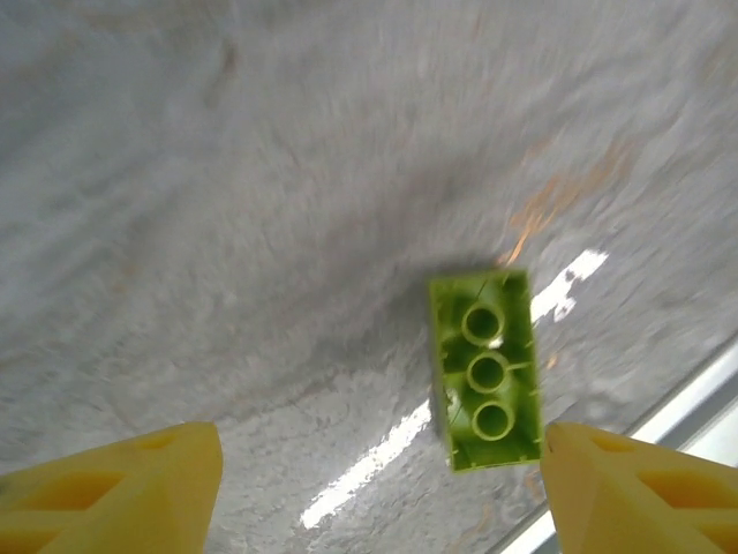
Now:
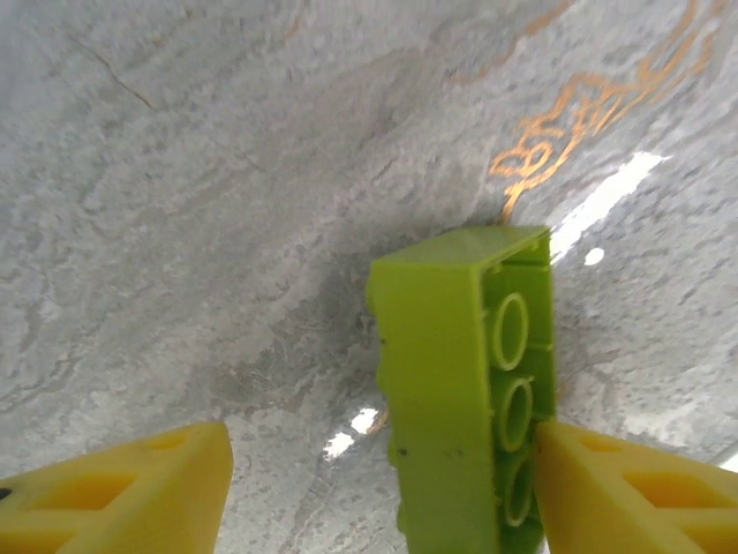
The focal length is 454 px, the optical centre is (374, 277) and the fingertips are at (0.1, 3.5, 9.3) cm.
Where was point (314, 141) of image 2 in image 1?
[409, 202]
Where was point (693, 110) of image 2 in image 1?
[619, 197]
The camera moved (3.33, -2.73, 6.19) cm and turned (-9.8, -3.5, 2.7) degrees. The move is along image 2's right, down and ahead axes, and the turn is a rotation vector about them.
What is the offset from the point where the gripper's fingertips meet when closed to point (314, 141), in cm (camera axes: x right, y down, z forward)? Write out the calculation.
Same point in image 1: (409, 202)
Lens distortion: small
With the camera's turn undone = (409, 202) rotated by (9.8, 3.5, -2.7) degrees = (434, 116)
Disparity in x = 434 − 314 = 120 px
Pixels from centre = 434 − 374 = 60 px
Depth = (focal length × move right − pixels from centre × move ahead) ÷ disparity = (454 × 3.33 − 60 × 6.19) ÷ 120 = (1511.82 − 371.4) ÷ 120 = 1140.42 ÷ 120 = 9.5 cm
Right of the camera = (x − centre x) × depth ÷ focal length = (314 − 374) × 9.5 ÷ 454 = -1.3 cm
Down from the camera = (y − centre y) × depth ÷ focal length = (141 − 277) × 9.5 ÷ 454 = -2.8 cm
From the fingertips = (right, down, depth) − fingertips = (-1.3, -2.8, 9.5) − (0.1, 3.5, 9.3) = (-1.4, -6.3, 0.2) cm
Is that point where the fingertips would close? no
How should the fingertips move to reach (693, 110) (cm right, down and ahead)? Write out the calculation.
Same point in image 1: (619, 197)
Lens distortion: small
With the camera's turn undone = (619, 197) rotated by (9.8, 3.5, -2.7) degrees = (663, 95)
Disparity in x = 663 − 693 = -30 px
Pixels from centre = 663 − 374 = 289 px
Depth = (focal length × move right − pixels from centre × move ahead) ÷ disparity = (454 × 3.33 − 289 × 6.19) ÷ (-30) = (1511.82 − 1788.91) ÷ (-30) = -277.09 ÷ (-30) = 9.2 cm
Right of the camera ≈ 6.6 cm
Down from the camera ≈ -3.5 cm
From the fingertips = (right, down, depth) − fingertips = (6.6, -3.5, 9.2) − (0.1, 3.5, 9.3) = (6.5, -7.0, -0.1) cm
Is that point where the fingertips would close? no
